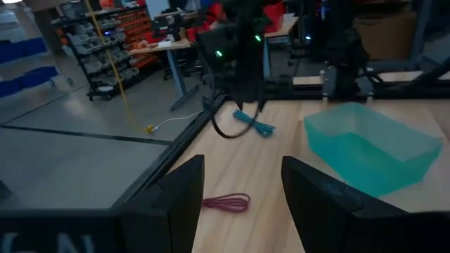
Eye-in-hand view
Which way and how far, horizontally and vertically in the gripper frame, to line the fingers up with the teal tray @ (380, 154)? Shift 11.1 inches to the right and 5.4 inches down.
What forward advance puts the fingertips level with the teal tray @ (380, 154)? 11.5 inches along the approach axis.
